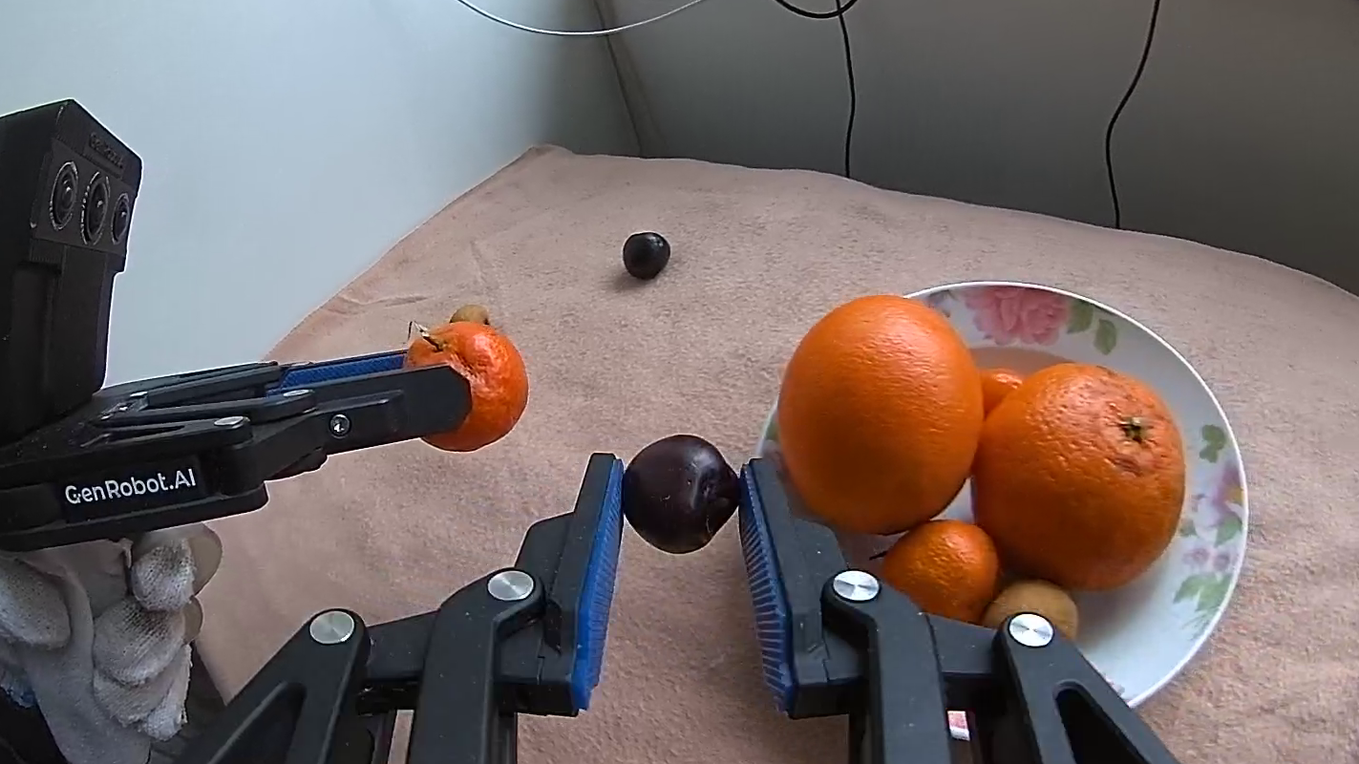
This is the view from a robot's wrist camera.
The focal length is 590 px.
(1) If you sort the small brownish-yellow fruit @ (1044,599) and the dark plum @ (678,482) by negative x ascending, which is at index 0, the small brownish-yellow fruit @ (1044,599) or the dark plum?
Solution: The small brownish-yellow fruit
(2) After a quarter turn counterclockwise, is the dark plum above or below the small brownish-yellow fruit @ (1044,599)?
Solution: Below
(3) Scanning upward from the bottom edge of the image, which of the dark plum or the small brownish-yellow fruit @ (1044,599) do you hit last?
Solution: The dark plum
